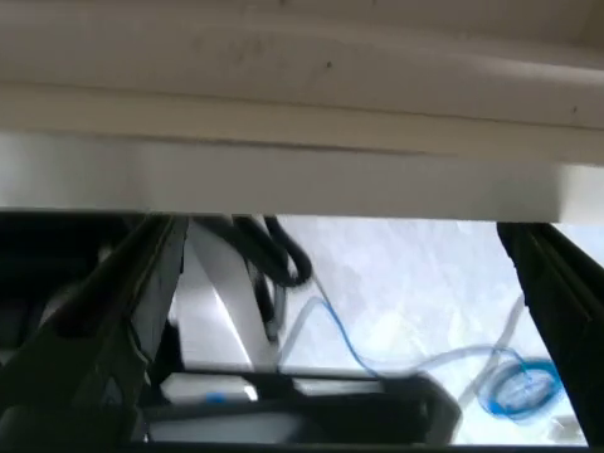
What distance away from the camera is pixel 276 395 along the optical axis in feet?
1.014

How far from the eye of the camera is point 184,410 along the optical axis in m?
0.292

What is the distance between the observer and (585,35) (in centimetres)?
22.5

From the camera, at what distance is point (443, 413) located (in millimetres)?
305

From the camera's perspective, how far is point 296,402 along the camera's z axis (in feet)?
0.998

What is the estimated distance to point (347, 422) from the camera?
0.982 feet

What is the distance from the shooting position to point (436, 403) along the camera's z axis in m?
0.307

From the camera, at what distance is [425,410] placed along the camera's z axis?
30.4 cm

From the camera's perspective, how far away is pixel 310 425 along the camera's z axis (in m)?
0.298
